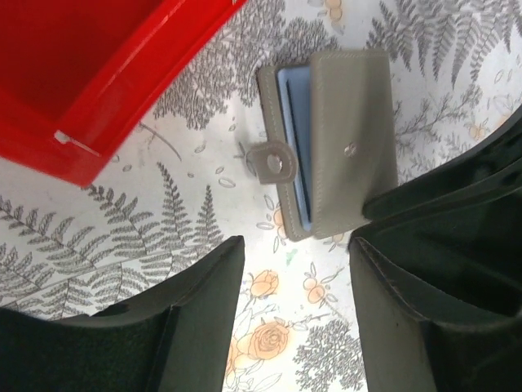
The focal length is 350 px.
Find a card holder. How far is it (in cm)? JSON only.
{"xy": [352, 126], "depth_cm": 20.2}
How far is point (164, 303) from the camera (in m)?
0.079
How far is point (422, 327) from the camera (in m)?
0.065
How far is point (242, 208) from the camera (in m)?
0.205
